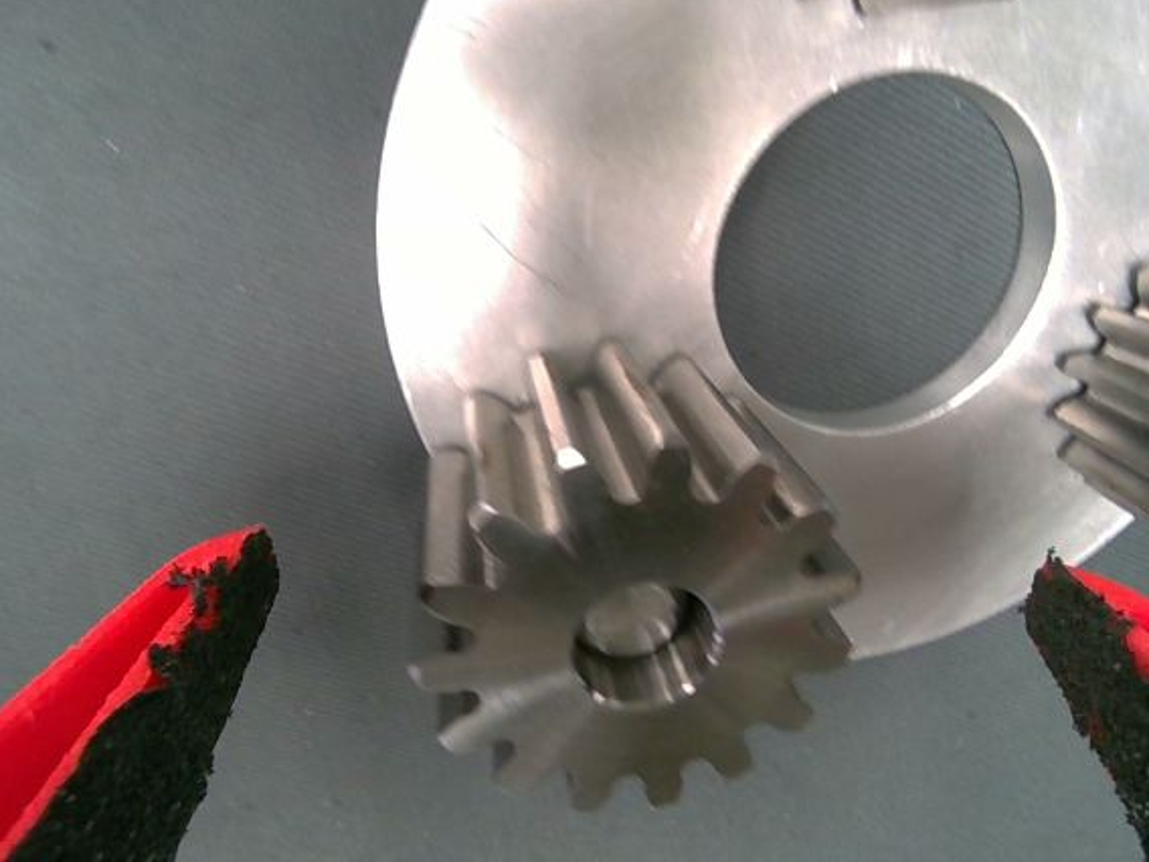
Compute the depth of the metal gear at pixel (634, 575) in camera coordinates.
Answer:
8.4 centimetres from the camera.
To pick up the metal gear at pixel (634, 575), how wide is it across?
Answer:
4.7 centimetres
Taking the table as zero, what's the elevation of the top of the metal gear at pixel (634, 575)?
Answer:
It reaches 4.0 centimetres.
